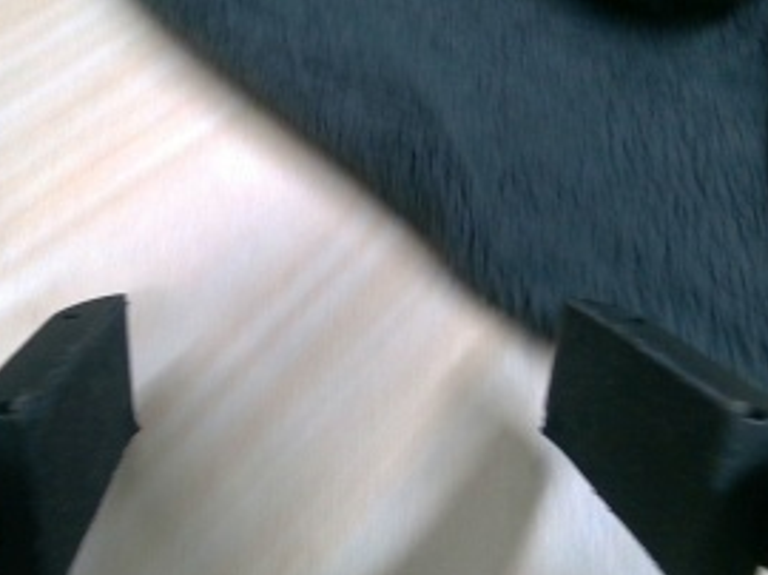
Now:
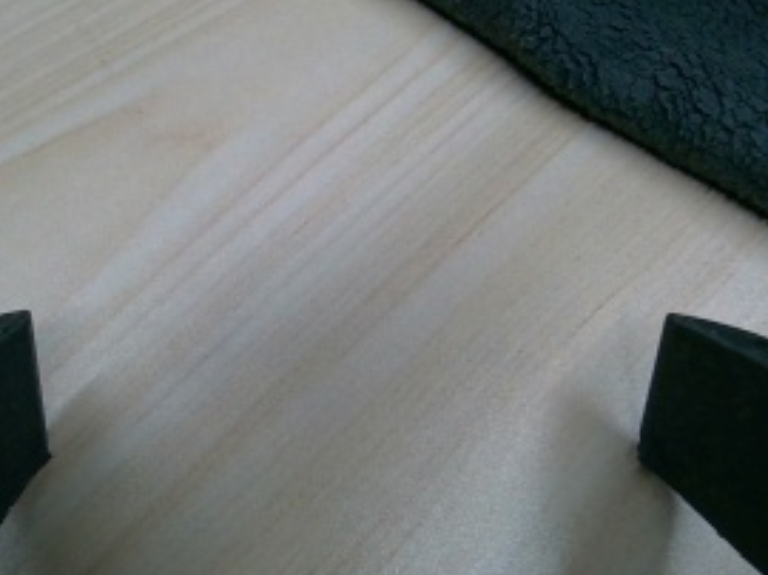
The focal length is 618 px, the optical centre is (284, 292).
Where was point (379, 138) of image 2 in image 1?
[302, 345]
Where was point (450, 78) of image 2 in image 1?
[381, 266]
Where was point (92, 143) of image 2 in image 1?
out of view
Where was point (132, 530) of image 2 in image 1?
out of view
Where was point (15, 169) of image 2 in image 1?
out of view
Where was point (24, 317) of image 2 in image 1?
on the gripper
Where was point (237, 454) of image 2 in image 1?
out of view
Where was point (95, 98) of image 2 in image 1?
out of view
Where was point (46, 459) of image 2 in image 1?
on the gripper
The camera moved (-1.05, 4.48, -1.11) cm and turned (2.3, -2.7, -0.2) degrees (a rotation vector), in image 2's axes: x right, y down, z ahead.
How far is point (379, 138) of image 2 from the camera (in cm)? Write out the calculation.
Same point in image 1: (302, 345)
Lens distortion: small
Corrected for the turn = (302, 345) rotated by (-2.3, 2.7, 0.2) degrees = (331, 370)
Parallax in y = 370 − 138 = 232 px
Pixels from centre = 370 − 292 = 78 px
Depth = (focal length × move down − pixels from centre × move ahead) ÷ parallax = (618 × 4.48 − 78 × (-1.11)) ÷ 232 = (2768.64 − (-86.58)) ÷ 232 = 2855.22 ÷ 232 = 12.3 cm
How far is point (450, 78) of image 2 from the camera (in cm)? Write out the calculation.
Same point in image 1: (381, 266)
Lens distortion: small
Corrected for the turn = (381, 266) rotated by (-2.3, 2.7, 0.2) degrees = (411, 291)
Parallax in y = 291 − 78 = 213 px
Pixels from centre = 291 − 292 = -1 px
Depth = (focal length × move down − pixels from centre × move ahead) ÷ parallax = (618 × 4.48 − (-1) × (-1.11)) ÷ 213 = (2768.64 − 1.11) ÷ 213 = 2767.53 ÷ 213 = 13.0 cm
